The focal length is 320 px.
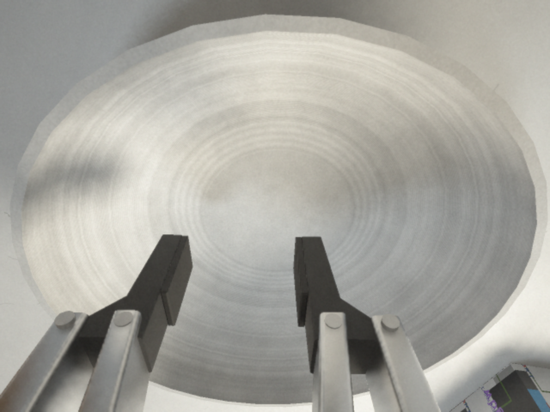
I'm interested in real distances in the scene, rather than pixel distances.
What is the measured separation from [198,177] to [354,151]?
0.222ft

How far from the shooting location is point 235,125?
0.412ft

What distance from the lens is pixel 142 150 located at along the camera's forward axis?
0.391 ft

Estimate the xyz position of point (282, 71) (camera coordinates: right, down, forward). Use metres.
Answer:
(0.002, -0.042, 0.100)

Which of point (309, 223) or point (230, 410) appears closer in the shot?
point (309, 223)

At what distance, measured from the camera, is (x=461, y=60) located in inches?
4.68

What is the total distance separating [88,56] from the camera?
117 mm

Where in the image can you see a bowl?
(275, 172)

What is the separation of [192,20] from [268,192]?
0.07 metres

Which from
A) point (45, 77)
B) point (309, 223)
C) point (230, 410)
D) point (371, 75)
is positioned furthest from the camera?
point (230, 410)

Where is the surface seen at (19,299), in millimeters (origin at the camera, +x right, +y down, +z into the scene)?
(-154, 56, 193)

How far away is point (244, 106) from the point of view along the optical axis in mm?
117

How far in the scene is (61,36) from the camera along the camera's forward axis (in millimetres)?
113

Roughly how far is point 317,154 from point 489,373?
24.2 cm

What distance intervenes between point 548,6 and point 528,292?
159 millimetres

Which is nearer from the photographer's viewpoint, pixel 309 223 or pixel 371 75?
pixel 371 75

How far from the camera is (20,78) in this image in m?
0.12

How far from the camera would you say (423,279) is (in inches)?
5.97
